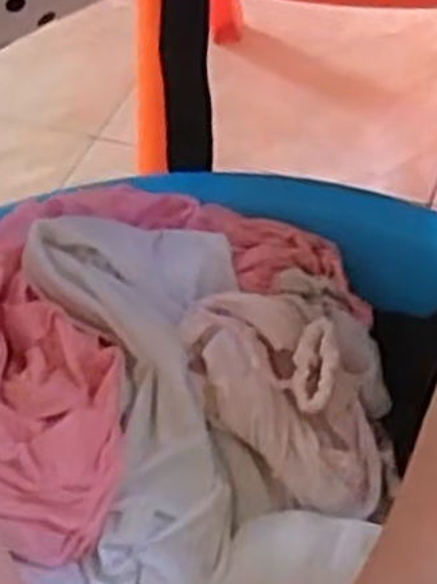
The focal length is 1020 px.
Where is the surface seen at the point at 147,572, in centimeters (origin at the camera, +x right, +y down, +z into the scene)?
(-3.3, 12.7, 47.5)

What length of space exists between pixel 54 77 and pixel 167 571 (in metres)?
0.61

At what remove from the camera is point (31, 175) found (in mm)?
874

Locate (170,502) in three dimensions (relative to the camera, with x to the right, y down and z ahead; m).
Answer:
(-0.022, 0.095, 0.472)

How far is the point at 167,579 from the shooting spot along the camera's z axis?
47.1cm

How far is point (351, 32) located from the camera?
0.99m

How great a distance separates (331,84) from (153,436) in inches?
20.08

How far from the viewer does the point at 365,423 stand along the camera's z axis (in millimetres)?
521

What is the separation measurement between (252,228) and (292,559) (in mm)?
190

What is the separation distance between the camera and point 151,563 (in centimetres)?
47.2

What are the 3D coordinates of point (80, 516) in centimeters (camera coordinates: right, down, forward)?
(-6.3, 10.1, 47.0)

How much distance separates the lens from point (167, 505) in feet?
1.55

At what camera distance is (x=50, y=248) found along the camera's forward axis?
50.3 centimetres

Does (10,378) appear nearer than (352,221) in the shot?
Yes

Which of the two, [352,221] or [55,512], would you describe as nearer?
[55,512]

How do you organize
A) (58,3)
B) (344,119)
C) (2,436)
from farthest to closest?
1. (344,119)
2. (58,3)
3. (2,436)

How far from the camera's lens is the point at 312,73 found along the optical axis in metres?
0.90

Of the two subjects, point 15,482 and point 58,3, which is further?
point 58,3

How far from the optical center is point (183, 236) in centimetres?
54.5

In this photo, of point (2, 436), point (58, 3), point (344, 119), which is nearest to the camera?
point (2, 436)

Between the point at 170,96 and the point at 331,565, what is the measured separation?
27.1cm

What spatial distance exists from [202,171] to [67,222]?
116mm

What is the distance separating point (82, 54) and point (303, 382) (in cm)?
59.6
